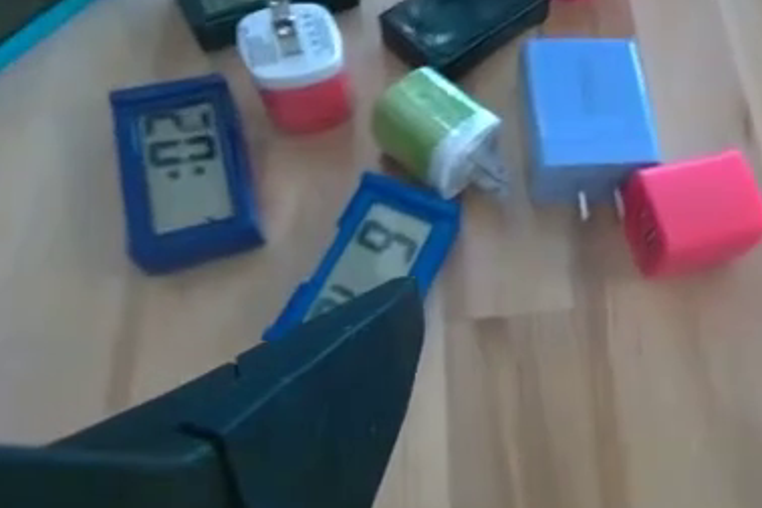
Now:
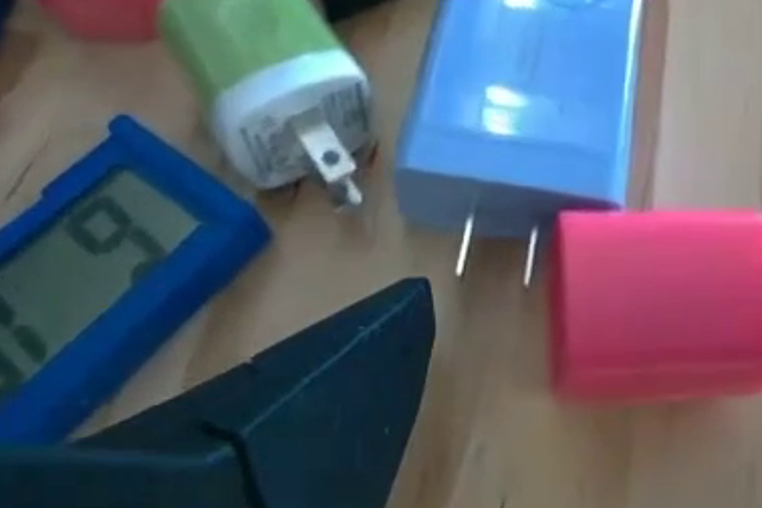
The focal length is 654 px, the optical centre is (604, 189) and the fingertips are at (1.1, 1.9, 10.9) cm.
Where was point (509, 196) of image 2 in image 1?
[597, 171]
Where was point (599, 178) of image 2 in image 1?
[645, 149]
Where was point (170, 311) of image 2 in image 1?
[428, 276]
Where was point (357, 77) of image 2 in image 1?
[497, 122]
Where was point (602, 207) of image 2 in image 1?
[652, 164]
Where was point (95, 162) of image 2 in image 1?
[360, 201]
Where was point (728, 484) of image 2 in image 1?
[750, 306]
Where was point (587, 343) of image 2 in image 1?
[673, 235]
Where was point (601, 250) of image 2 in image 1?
[664, 188]
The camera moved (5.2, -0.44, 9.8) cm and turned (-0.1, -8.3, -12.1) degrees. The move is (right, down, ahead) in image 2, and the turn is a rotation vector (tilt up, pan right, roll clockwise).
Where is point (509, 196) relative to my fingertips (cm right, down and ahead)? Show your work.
Same point in image 1: (597, 171)
Lens distortion: small
Corrected for the turn = (597, 171) rotated by (0.1, 8.3, 12.1) degrees = (696, 179)
Parallax in x = 696 - 509 = 187 px
Pixels from centre = 696 - 604 = 92 px
Depth = (focal length · move right - pixels from centre · move ahead) / parallax = (654 · 5.2 - 92 · 9.8) / 187 = (3400.8 - 901.6) / 187 = 2499.2 / 187 = 13.4 cm
Right of the camera = (x - centre x) · depth / focal length = (509 - 604) · 13.4 / 654 = -1.9 cm
Down from the camera = (y - centre y) · depth / focal length = (196 - 189) · 13.4 / 654 = 0.1 cm
Offset = (right, down, depth) - fingertips = (-1.9, 0.1, 13.4) - (1.1, 1.9, 10.9) = (-3.0, -1.8, 2.5) cm
Between the fingers? no
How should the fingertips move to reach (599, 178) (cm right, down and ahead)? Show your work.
Same point in image 1: (645, 149)
Lens distortion: small
Corrected for the turn = (645, 149) rotated by (0.1, 8.3, 12.1) degrees = (749, 167)
Parallax in x = 749 - 599 = 150 px
Pixels from centre = 749 - 604 = 145 px
Depth = (focal length · move right - pixels from centre · move ahead) / parallax = (654 · 5.2 - 145 · 9.8) / 150 = (3400.8 - 1421) / 150 = 1979.8 / 150 = 13.2 cm
Right of the camera = (x - centre x) · depth / focal length = (599 - 604) · 13.2 / 654 = -0.1 cm
Down from the camera = (y - centre y) · depth / focal length = (178 - 189) · 13.2 / 654 = -0.2 cm
Offset = (right, down, depth) - fingertips = (-0.1, -0.2, 13.2) - (1.1, 1.9, 10.9) = (-1.2, -2.1, 2.3) cm
Between the fingers? no
